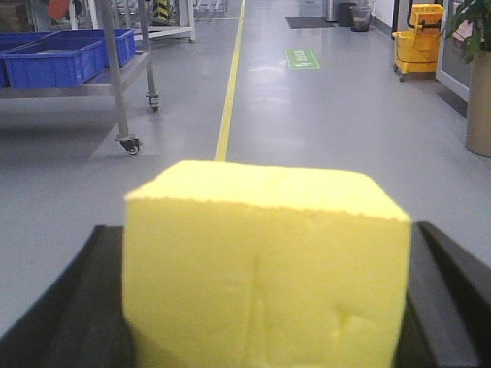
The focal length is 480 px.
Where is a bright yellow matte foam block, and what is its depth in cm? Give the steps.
Pixel: (263, 270)
Opposite edges: (123, 267), (408, 267)
Size in pixels = 408 - 123 = 285 px
Physical size ≈ 5.2 cm
Depth = focal length * physical size / size in pixels = 480 * 5.2 / 285 = 8.8 cm
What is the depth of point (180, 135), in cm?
273.8
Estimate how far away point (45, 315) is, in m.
0.08
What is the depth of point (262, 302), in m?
0.09
